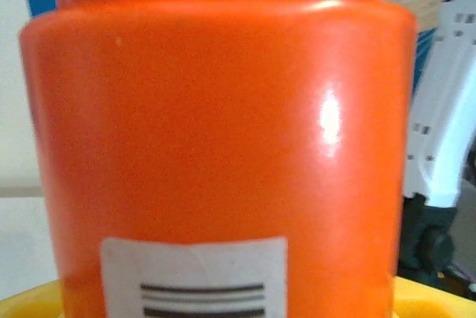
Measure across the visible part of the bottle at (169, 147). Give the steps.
Physical size ≈ 5.5 cm
Opposite edges: (38, 147), (404, 147)
Apparent size = 404 − 38 = 366 px
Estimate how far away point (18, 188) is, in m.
0.736
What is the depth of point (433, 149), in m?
0.335
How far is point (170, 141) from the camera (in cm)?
4.5
